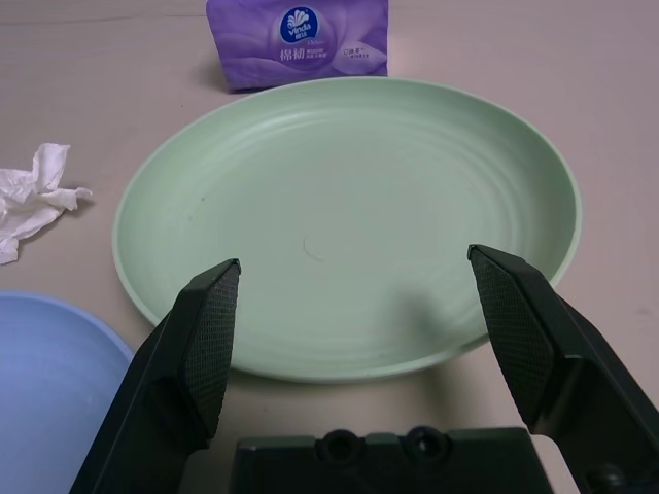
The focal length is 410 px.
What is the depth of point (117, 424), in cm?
7.1
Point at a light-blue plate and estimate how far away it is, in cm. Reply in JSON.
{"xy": [46, 382], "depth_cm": 14.7}
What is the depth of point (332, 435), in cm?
6.3
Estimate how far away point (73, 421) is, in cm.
13.8
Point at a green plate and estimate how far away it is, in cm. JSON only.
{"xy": [350, 220], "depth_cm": 20.4}
